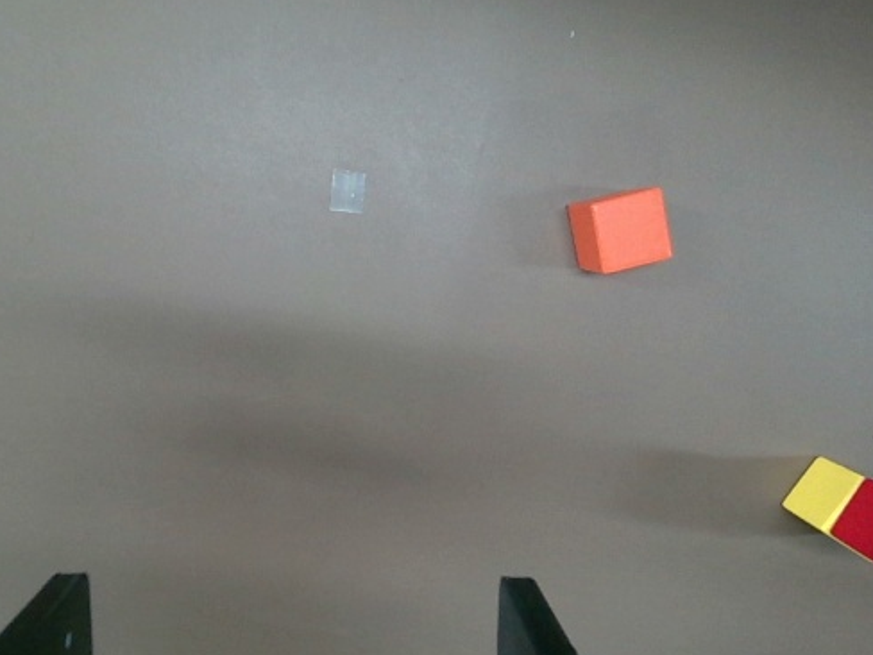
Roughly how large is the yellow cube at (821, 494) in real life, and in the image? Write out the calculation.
Actual span: about 4.9 cm
Edges: (805, 519), (840, 465)
Span in pixels = sqrt((840 - 805)^2 + (519 - 465)^2) = 64 px
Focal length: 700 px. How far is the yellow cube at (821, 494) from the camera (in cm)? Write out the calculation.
Depth = focal length * actual span / span in pixels = 700 * 4.9 / 64 = 53.6 cm
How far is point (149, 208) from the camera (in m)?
0.503
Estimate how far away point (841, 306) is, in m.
0.523
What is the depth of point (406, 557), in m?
0.554
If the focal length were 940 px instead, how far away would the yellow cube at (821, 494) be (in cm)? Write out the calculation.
Depth = focal length * actual span / span in pixels = 940 * 4.9 / 64 = 72.0 cm
